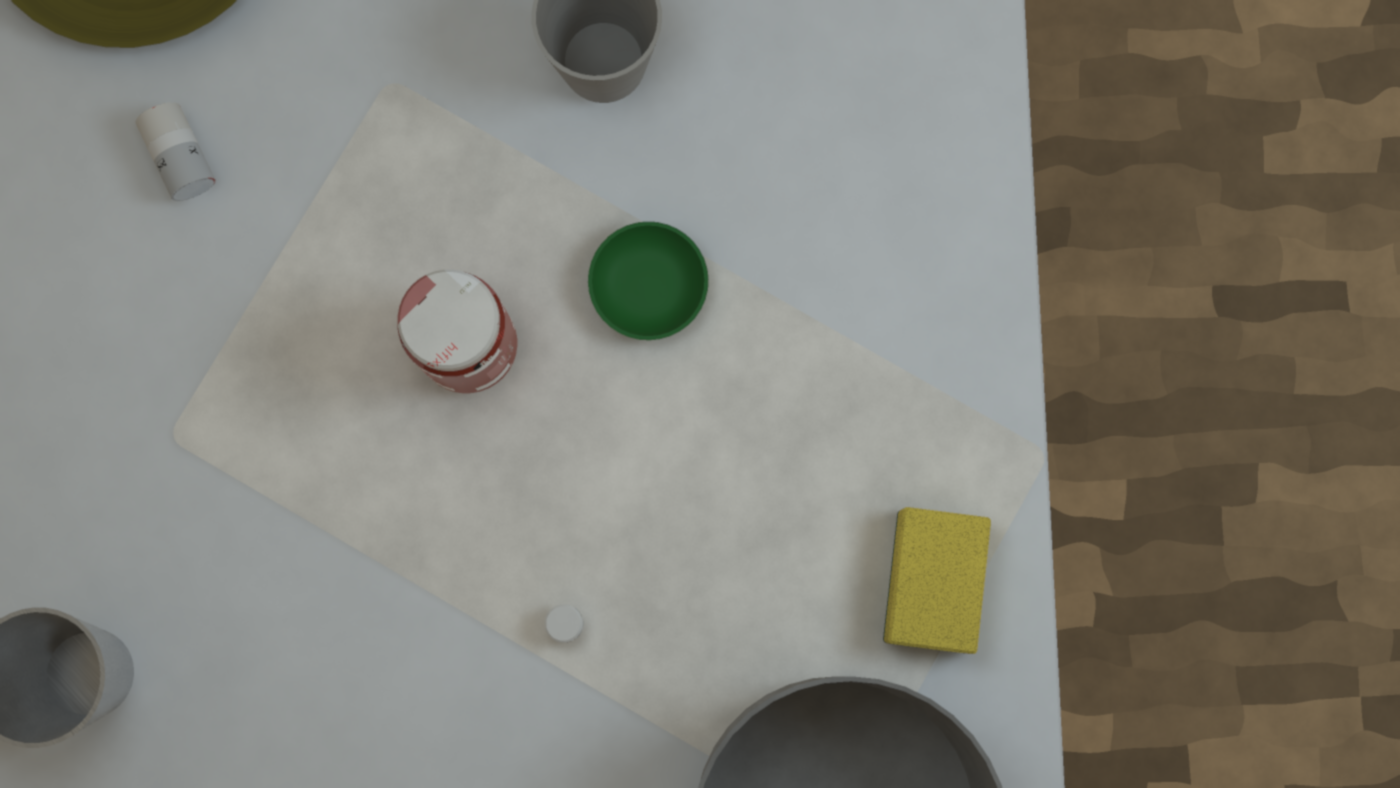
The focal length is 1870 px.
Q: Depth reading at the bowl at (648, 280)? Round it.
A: 1.3m
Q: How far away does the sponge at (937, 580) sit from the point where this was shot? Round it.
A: 1.3m
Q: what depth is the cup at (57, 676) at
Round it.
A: 1.3m
